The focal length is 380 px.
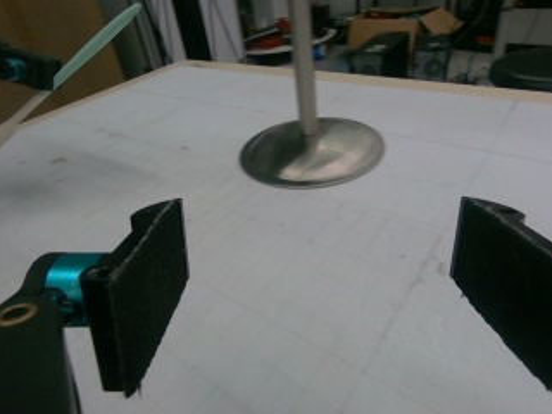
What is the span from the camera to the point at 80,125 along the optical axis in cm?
54.5

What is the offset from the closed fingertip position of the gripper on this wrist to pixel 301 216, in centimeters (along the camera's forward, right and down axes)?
(18.8, 1.0, 0.1)

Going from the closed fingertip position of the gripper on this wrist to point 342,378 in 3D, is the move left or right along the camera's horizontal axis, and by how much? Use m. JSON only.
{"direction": "right", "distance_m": 0.023}

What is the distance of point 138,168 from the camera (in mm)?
408

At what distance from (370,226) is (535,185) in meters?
0.14

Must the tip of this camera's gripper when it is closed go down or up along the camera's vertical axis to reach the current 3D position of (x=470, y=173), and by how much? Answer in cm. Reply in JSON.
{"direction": "up", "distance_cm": 3.5}

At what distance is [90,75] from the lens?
1.93m

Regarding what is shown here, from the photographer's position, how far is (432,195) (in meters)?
0.30

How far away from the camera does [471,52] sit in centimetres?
244.4

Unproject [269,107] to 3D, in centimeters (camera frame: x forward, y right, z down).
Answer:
(50.1, -0.8, -13.2)

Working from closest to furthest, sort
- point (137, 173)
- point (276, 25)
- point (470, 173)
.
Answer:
point (470, 173), point (137, 173), point (276, 25)

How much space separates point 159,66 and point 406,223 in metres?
2.31

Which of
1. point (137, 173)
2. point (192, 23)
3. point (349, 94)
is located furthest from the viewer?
point (192, 23)

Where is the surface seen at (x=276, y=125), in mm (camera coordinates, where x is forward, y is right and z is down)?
(439, 1, -96)

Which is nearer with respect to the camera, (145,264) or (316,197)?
(145,264)

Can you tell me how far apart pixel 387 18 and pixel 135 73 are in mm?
1793

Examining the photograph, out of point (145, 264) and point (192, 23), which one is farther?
point (192, 23)

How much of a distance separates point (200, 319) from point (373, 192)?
0.17m

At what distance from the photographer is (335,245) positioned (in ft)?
0.88

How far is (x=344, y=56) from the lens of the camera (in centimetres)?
306.5

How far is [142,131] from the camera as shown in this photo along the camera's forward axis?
48.9cm

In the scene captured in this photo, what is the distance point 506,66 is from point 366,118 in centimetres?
91.1

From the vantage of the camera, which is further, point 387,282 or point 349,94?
point 349,94

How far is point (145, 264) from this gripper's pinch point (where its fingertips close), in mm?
51

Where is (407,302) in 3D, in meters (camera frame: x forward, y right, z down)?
(0.219, 0.078, 0.056)

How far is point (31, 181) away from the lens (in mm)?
414

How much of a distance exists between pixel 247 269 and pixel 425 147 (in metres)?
0.22
